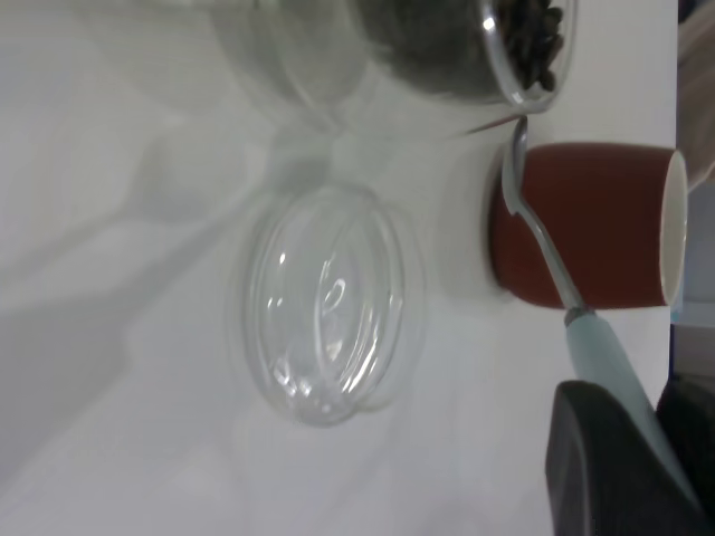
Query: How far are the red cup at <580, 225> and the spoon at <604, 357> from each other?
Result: ~8.6 inches
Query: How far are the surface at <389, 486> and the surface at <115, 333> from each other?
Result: ~6.6 inches
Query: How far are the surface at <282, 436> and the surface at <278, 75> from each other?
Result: ~4.8 inches
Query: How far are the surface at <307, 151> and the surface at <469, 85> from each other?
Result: ~2.6 inches
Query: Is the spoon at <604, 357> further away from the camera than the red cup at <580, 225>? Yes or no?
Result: no
